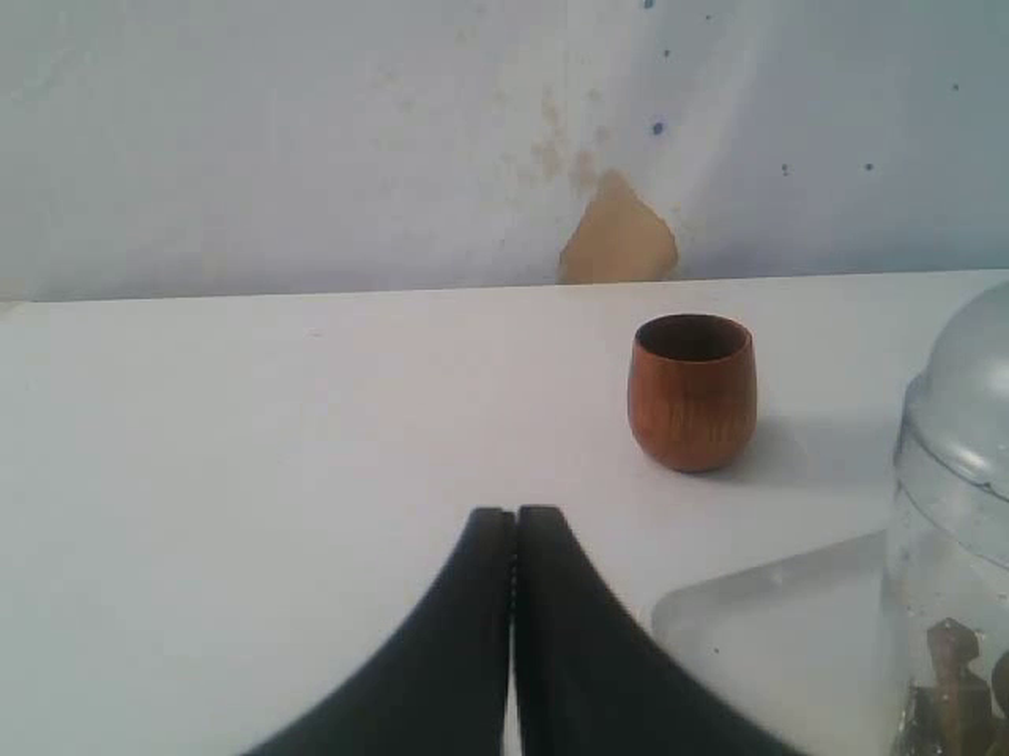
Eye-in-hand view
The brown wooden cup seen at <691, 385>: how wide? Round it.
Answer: approx. 7 centimetres
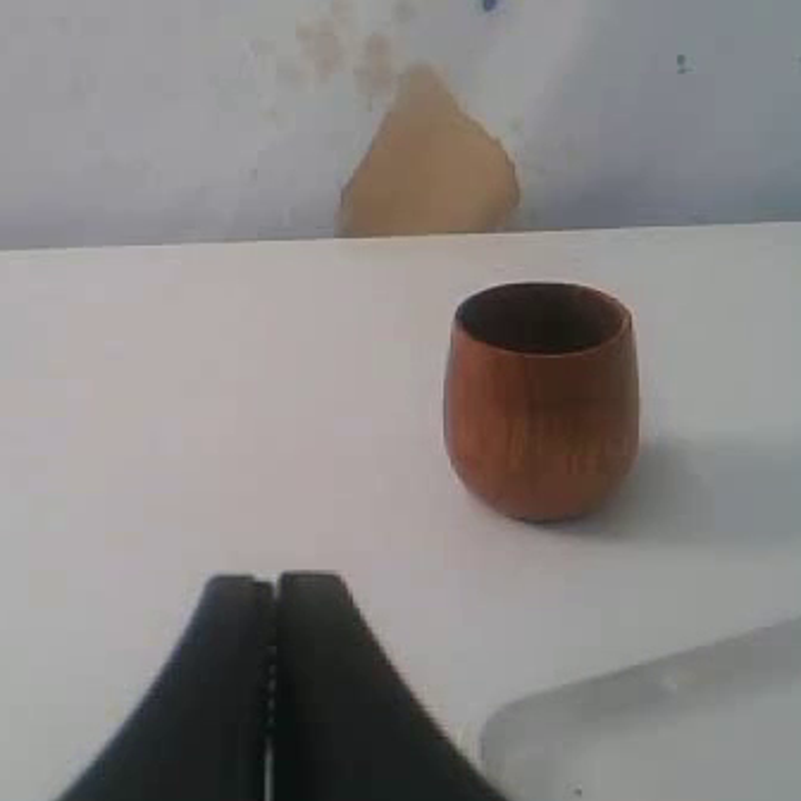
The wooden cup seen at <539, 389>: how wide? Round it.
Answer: approx. 7 centimetres
